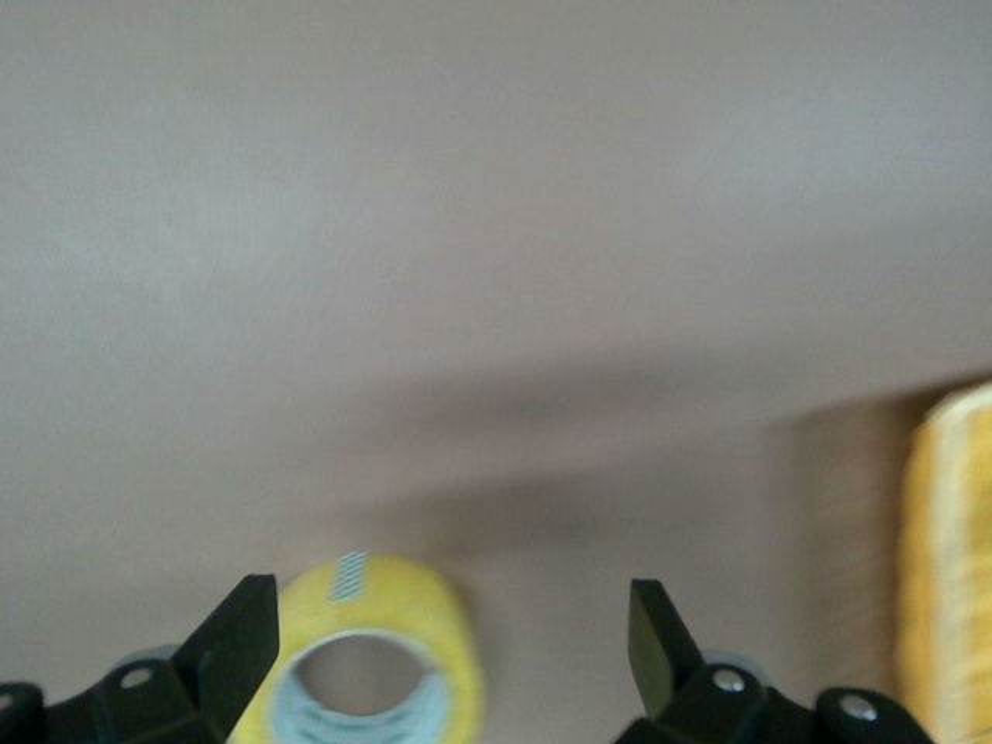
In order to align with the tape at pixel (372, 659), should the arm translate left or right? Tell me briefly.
Left, as far as I can tell.
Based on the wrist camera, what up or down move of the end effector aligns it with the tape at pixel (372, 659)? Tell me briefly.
Approximately 110 millimetres down.
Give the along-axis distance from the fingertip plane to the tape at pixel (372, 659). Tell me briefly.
Looks like 144 millimetres.
